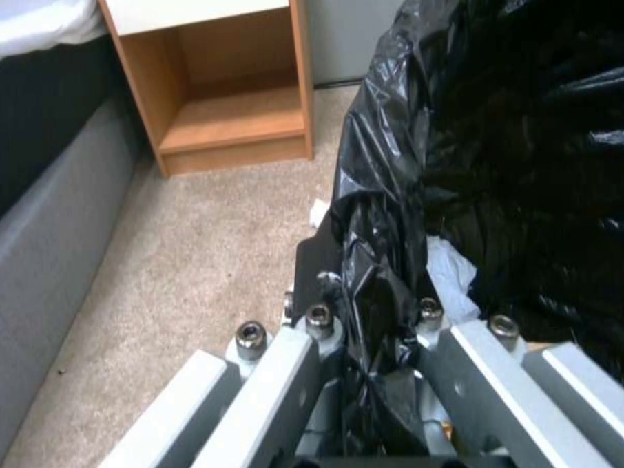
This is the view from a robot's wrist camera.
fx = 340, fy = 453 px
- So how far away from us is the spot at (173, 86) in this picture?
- It's 90.7 centimetres away.
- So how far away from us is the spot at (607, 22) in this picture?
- It's 15.0 centimetres away.
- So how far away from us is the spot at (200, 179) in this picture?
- It's 83.8 centimetres away.
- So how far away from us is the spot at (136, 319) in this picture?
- It's 58.9 centimetres away.
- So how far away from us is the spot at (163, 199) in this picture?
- It's 80.5 centimetres away.
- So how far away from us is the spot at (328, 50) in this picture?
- It's 100.5 centimetres away.
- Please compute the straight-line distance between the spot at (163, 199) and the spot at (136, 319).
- That's roughly 28.1 centimetres.
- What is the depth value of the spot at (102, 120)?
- Looks like 72.0 centimetres.
